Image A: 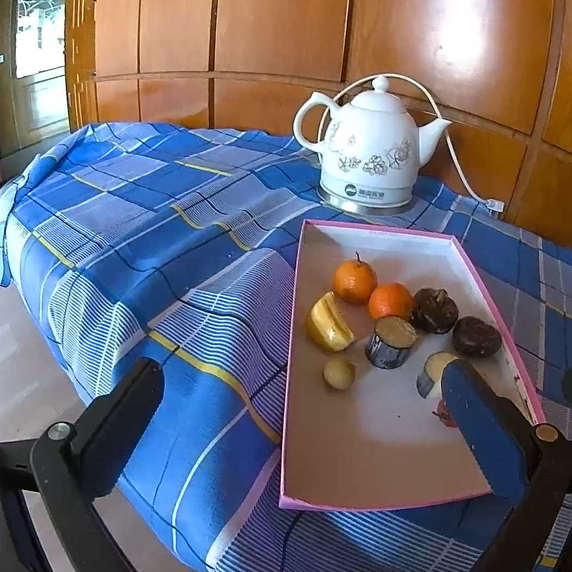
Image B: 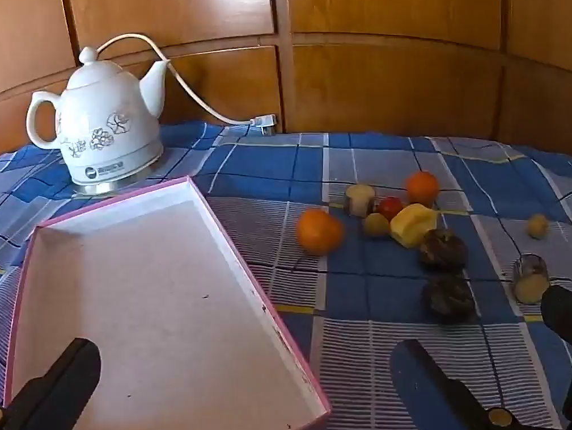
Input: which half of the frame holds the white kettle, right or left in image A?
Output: right
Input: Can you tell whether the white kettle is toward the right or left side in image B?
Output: left
